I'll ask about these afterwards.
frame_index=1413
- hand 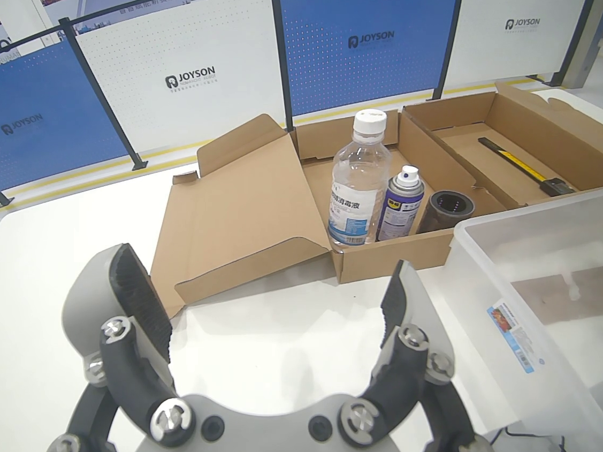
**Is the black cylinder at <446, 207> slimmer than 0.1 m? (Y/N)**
Y

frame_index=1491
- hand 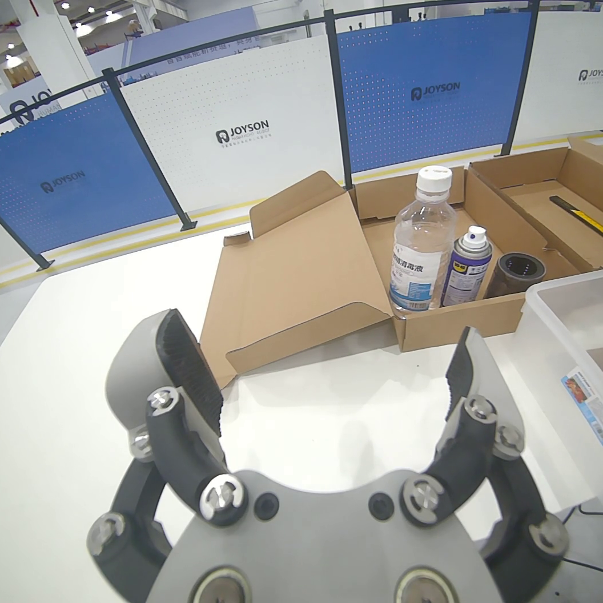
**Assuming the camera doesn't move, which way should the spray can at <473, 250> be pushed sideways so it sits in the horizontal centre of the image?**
left

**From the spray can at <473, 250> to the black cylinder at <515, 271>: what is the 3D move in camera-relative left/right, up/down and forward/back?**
0.065 m right, 0.018 m down, 0.023 m forward

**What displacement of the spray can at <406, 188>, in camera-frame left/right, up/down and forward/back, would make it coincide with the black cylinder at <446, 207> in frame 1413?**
0.065 m right, 0.018 m down, 0.023 m forward

